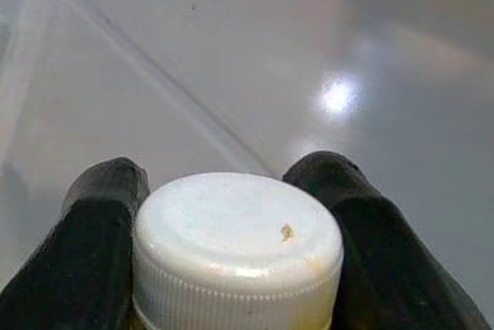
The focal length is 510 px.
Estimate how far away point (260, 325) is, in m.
0.06
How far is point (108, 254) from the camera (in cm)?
6.3
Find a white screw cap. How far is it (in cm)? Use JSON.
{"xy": [238, 258], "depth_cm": 6.1}
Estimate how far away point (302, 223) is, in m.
0.07
